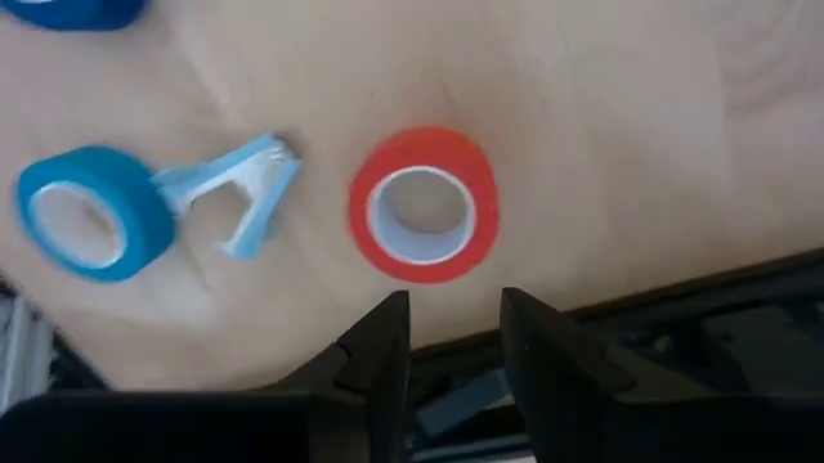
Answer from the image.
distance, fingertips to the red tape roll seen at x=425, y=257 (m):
0.067
